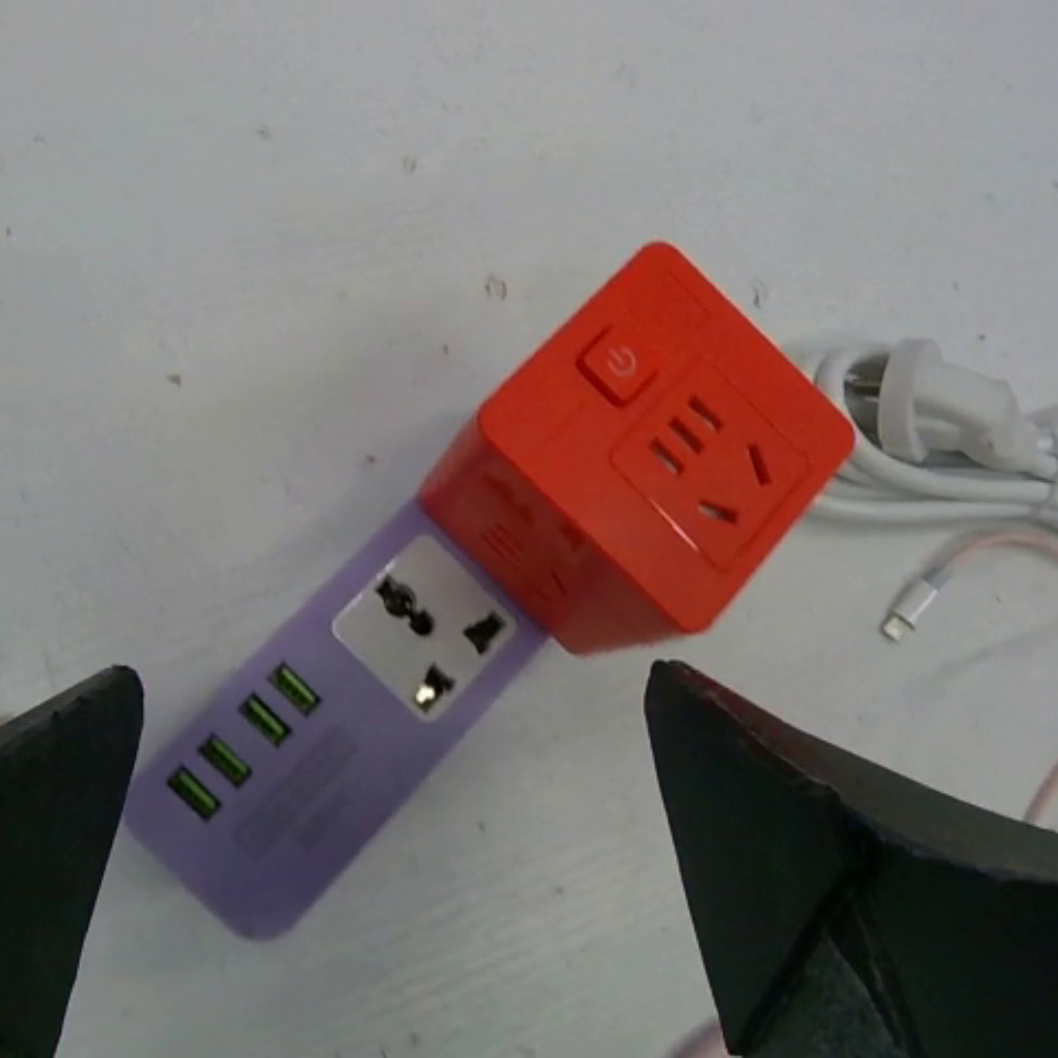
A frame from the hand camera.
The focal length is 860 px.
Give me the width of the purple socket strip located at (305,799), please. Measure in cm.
approximately 4.8 cm
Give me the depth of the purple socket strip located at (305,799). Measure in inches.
approximately 7.5 in
